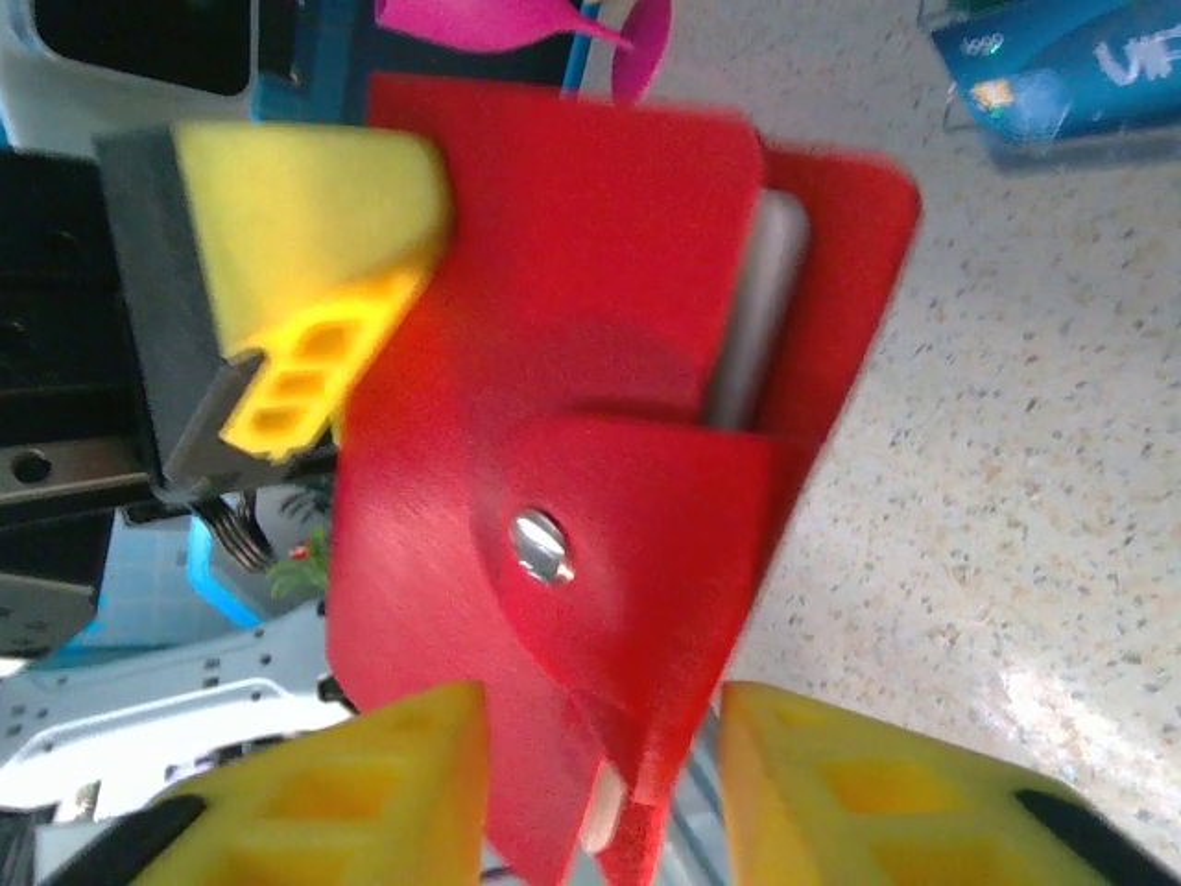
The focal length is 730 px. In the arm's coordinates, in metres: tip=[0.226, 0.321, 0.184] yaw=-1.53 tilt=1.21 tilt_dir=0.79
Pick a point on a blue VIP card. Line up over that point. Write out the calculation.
Blue VIP card: pixel (1052, 72)
Spot straight below the gripper: (639, 717)
Offset right in the picture: about 0.008 m
Offset up in the picture: about 0.161 m
Picture right, in the arm's axes = (cos(yaw), sin(yaw)) = (cos(-1.53), sin(-1.53)) = (0.041, -0.999)
Picture up, in the arm's axes = (-sin(yaw), cos(yaw)) = (0.999, 0.041)
Move = offset right * picture right + offset up * picture up = 0.008 * (0.041, -0.999) + 0.161 * (0.999, 0.041) = (0.161, -0.001) m
New position = tip + move = (0.226, 0.321) + (0.161, -0.001) = (0.387, 0.320) m
Length of the move = sqrt(0.161^2 + (-0.001)^2) = 0.161 m
Lined up to begin with (within 0.02 m)? 0.161 >= 0.02, so no
